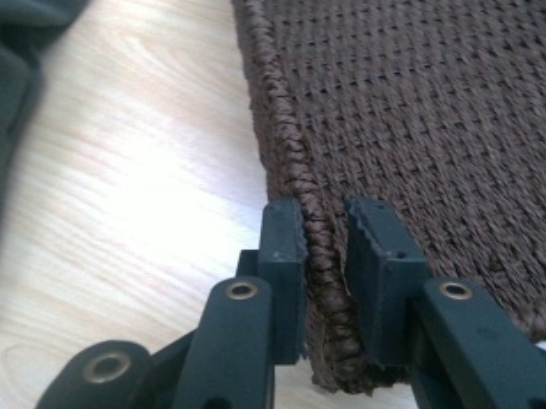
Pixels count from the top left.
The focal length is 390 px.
is the spot at (27, 365) nearer to camera compared to the spot at (22, 167)
Return JSON.
Answer: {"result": true}
Could you figure out which of the spot at (62, 293) and the spot at (64, 82) is farther away? Return JSON.
Answer: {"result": "spot at (64, 82)"}
Taking the spot at (288, 347) as the closer one, how much farther is the spot at (117, 215) (inches)? Return JSON.
Answer: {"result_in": 6.7}
How far from the camera would you say the spot at (54, 259) is (inches)? Return JSON.
Answer: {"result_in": 9.5}
Kindly provide the distance between the spot at (64, 82) and the spot at (22, 167). In inches, please. Return JSON.
Answer: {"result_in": 3.1}
